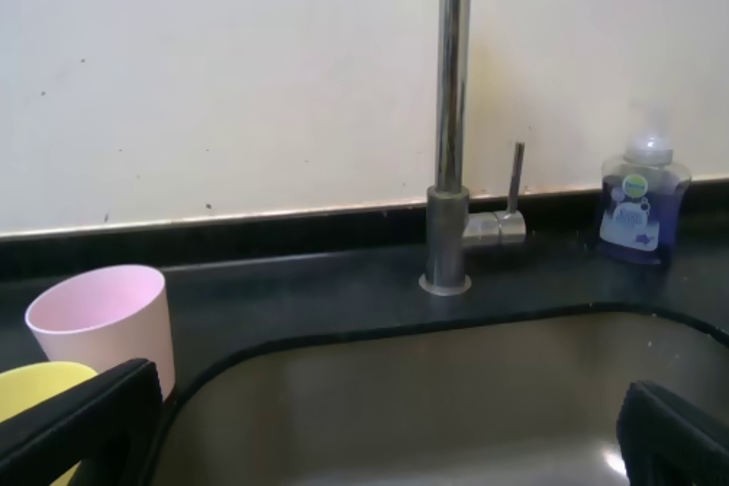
Q: If a second camera were placed far out along the first camera's view direction, facing back at it, which object would it see as closer, the yellow cup or the tap?
A: The tap
Q: Sweeping the soap bottle near x=647, y=182 away from the tap means moving it which way in the image, right or left?
A: Right
Q: Going straight to the yellow cup from the soap bottle near x=647, y=182, does the wrist move toward the image's left or right side?
A: Left
Q: Someone behind the camera has a finger on the tap. Should I tell them to slide it right or left to reach the yellow cup?
A: Left
Q: With y measured downward from the top of the image, whose center has the lower y number, the soap bottle near x=647, y=182 or the yellow cup?
A: The soap bottle
Q: Scanning this photo from bottom to top, which do you reach first, the soap bottle near x=647, y=182 or the yellow cup?
A: The yellow cup
